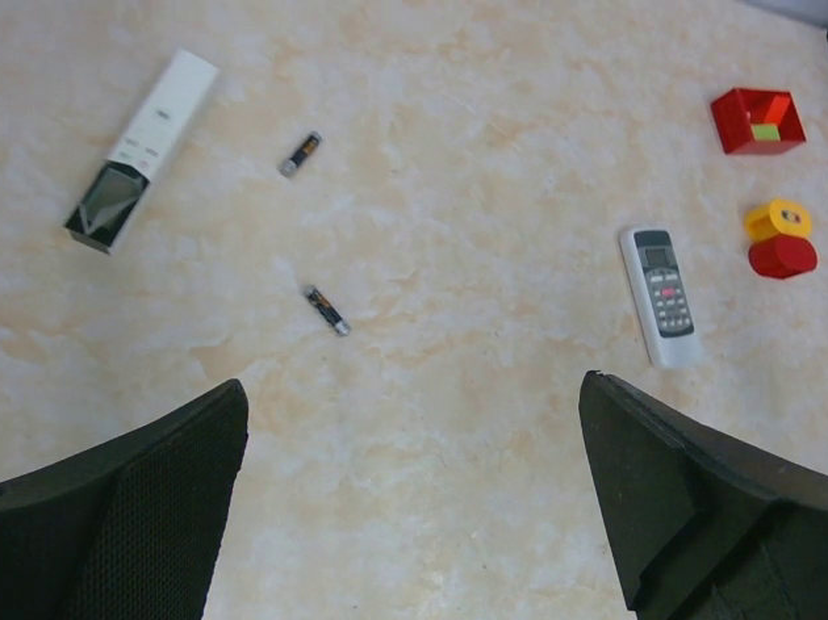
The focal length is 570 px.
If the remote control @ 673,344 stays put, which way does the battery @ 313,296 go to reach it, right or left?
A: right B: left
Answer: A
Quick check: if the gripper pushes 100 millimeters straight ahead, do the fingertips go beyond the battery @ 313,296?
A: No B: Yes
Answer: A
